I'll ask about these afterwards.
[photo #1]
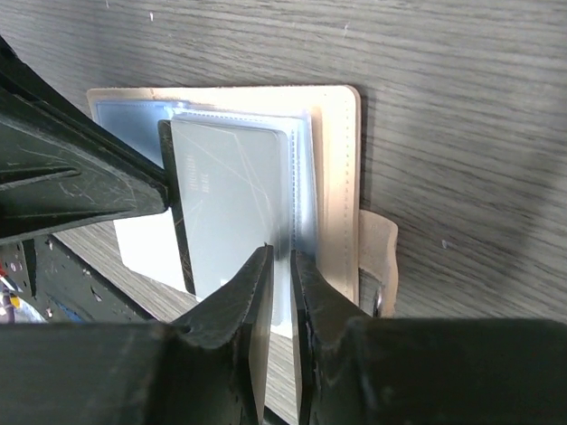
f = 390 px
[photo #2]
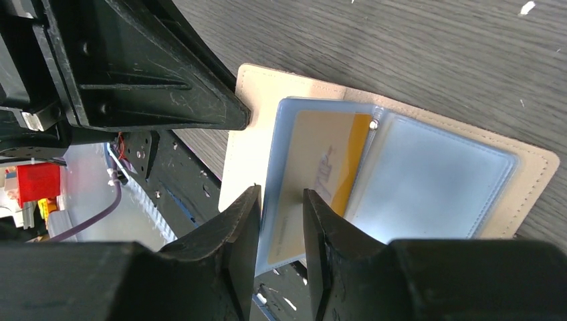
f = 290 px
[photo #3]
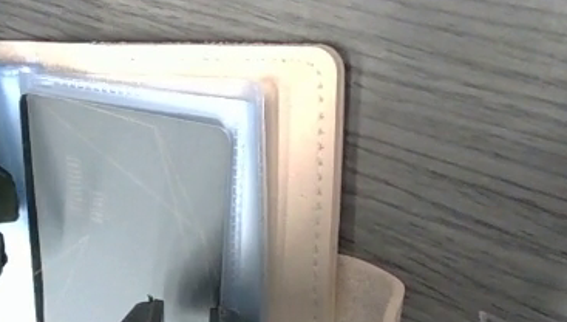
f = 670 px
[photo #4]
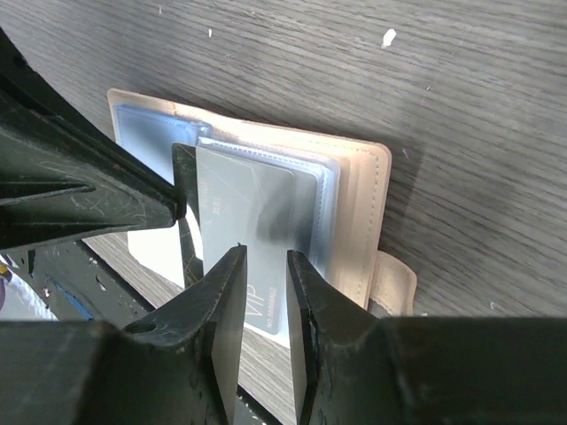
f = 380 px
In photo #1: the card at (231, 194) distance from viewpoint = 15.8cm
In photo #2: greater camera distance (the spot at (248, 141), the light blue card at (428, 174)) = the spot at (248, 141)
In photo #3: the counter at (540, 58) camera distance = 11.4cm
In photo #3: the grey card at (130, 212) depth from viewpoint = 15.1cm
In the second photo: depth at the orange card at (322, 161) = 14.8cm
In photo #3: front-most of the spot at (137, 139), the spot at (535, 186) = the spot at (535, 186)
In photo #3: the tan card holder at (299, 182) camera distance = 13.2cm
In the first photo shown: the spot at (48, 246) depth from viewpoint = 32.3cm
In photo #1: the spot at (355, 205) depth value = 13.1cm
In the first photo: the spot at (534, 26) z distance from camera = 9.1cm
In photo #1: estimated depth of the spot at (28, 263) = 34.5cm
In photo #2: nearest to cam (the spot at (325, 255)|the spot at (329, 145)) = the spot at (325, 255)
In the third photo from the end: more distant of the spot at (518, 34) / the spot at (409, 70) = the spot at (409, 70)
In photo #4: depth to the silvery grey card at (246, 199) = 15.7cm
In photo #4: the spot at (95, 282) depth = 28.9cm
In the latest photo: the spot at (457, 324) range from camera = 3.5cm
